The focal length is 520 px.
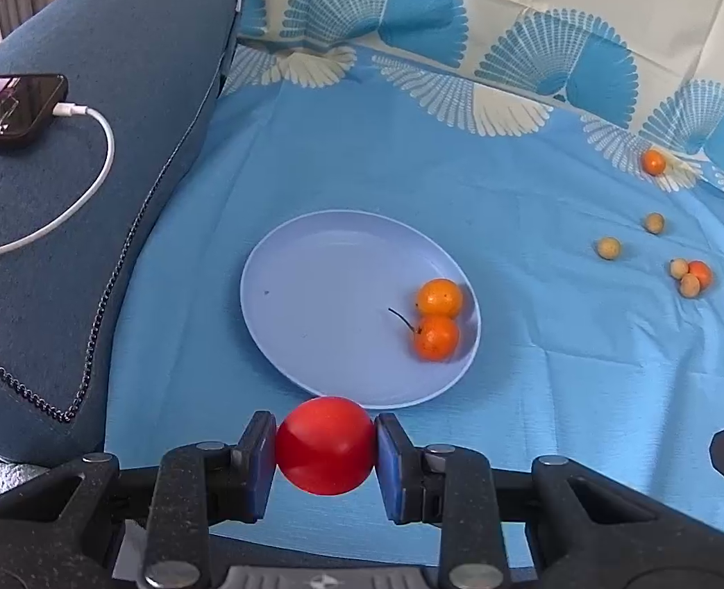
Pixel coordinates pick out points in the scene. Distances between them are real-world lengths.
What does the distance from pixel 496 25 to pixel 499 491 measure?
69.2 cm

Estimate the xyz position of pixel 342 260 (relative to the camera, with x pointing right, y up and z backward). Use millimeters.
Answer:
(-17, 29, -443)

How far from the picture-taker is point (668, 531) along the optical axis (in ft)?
0.210

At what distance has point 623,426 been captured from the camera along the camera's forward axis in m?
0.401

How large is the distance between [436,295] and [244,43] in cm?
45.7

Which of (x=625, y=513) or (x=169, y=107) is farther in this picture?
(x=169, y=107)

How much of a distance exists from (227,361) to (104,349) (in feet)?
0.292

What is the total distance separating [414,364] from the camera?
1.288ft

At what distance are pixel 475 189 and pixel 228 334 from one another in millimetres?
323

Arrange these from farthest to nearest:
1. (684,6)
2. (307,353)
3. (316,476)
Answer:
(684,6) > (307,353) > (316,476)

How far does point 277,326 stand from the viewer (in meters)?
0.388

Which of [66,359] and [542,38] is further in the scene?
[542,38]

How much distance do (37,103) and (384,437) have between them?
293 mm

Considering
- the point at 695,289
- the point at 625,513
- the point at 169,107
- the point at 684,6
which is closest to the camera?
the point at 625,513

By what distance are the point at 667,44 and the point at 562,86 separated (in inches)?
7.77

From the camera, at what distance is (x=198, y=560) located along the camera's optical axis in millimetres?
62

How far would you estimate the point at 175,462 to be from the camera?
0.296 feet

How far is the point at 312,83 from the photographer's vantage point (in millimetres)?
624

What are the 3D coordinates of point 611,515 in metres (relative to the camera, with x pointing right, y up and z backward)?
(0.044, -0.038, -0.077)

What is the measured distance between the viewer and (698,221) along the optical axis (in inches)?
24.50

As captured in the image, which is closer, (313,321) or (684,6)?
(313,321)

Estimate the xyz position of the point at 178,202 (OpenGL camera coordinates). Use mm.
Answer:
(-160, 81, -428)

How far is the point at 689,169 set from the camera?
672 mm
